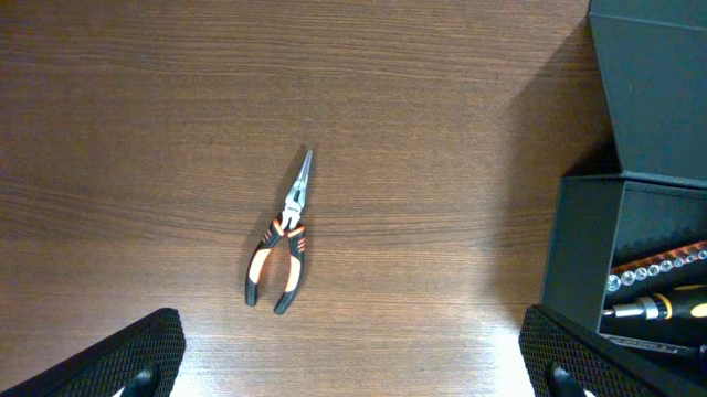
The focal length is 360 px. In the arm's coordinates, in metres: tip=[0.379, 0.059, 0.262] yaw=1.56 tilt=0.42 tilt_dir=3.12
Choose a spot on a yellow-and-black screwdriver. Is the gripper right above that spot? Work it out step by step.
Yellow-and-black screwdriver: at (681, 303)
Where the gripper would land: (351, 223)
Gap right in the image ~ 0.327 m
Gap up in the image ~ -0.073 m
Image right, in the arm's axes = (cos(yaw), sin(yaw)) = (cos(1.56), sin(1.56)) = (0.011, 1.000)
Image up, in the arm's axes = (-sin(yaw), cos(yaw)) = (-1.000, 0.011)
Move = gap right * image right + gap up * image up = 0.327 * (0.011, 1.000) + (-0.073) * (-1.000, 0.011) = (0.077, 0.326) m
New position = tip + move = (0.379, 0.059) + (0.077, 0.326) = (0.456, 0.385) m
Length of the move = sqrt(0.077**2 + 0.326**2) = 0.335 m
Lined up (within 0.02 m)? 0.335 >= 0.02, so no
